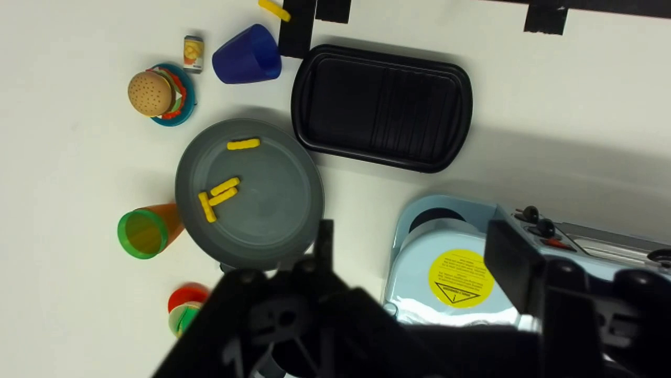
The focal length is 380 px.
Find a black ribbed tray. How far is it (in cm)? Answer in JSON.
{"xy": [341, 100], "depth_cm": 57.6}
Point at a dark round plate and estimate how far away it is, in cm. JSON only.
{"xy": [272, 199], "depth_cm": 64.2}
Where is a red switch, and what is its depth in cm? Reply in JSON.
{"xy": [557, 243], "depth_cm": 39.4}
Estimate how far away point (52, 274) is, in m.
0.769
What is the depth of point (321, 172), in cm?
61.7
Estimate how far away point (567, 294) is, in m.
0.100
